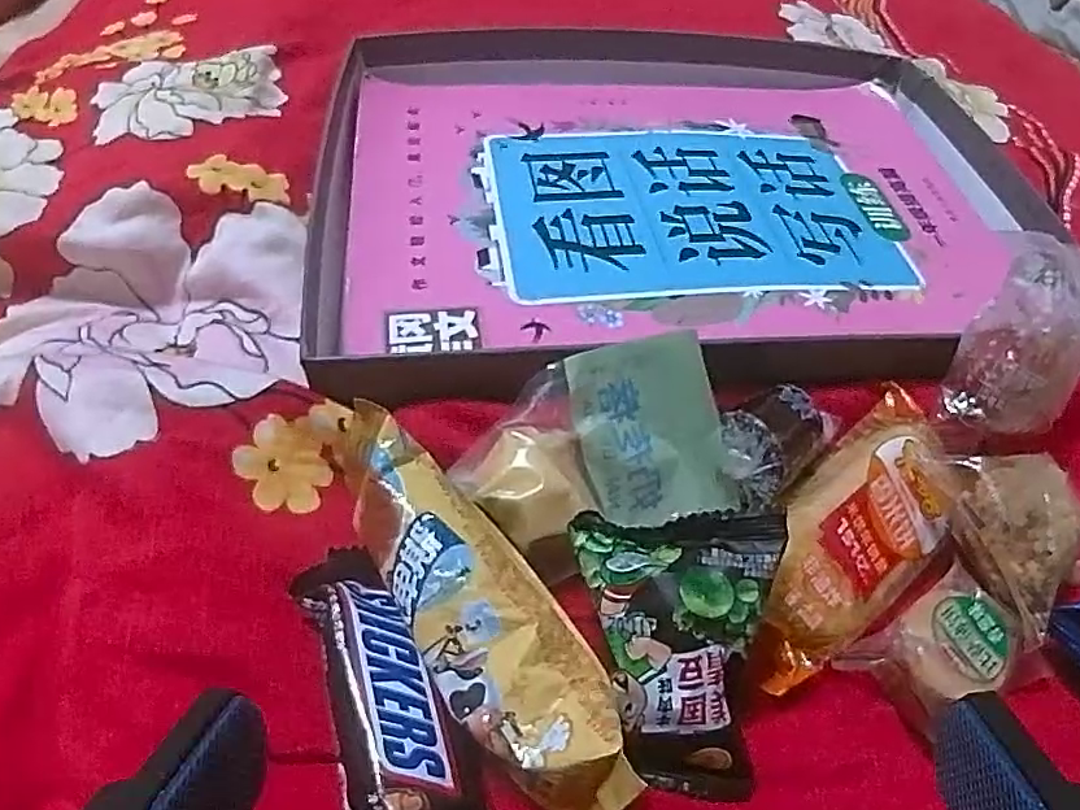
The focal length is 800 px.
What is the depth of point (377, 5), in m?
0.426
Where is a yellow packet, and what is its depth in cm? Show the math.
Location: (496, 630)
Endpoints: (427, 667), (543, 584)
Apparent size = √((543 − 427)² + (667 − 584)²) = 143 px
Physical size ≈ 3.2 cm
Distance = focal length × physical size ÷ apparent size = 800 × 3.2 ÷ 143 = 17.9 cm
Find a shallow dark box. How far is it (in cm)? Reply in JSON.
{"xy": [334, 201], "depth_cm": 27.2}
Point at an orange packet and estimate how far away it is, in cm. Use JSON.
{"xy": [859, 552], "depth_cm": 21.1}
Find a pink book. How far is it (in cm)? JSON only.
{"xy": [691, 201], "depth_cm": 31.7}
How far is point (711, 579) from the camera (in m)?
0.179
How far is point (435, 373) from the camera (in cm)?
21.5
